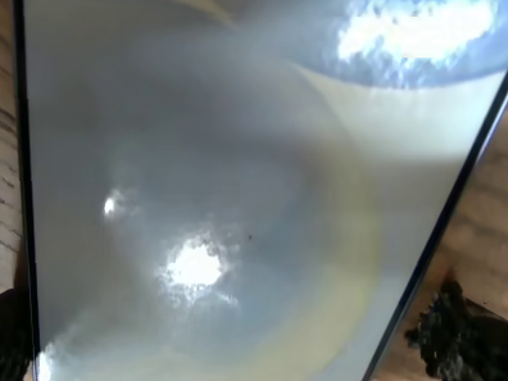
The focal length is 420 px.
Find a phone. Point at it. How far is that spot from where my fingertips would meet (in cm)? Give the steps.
Where the fingertips would meet: pixel (234, 313), depth ≈ 9.5 cm
Phone: pixel (267, 76), depth ≈ 7.1 cm
Ahead = object depth - fingertip depth = 7.1 - 9.5 = -2.4 cm
Right of the fingertips ≈ 0.6 cm
Down from the fingertips ≈ -4.9 cm
Straight-line distance = √(ahead² + right² + down²) = √((-2.4)² + 0.6² + (-4.9)²) = 5.5 cm
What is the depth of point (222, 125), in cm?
7.5
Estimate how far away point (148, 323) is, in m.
0.10
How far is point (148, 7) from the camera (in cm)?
6.7
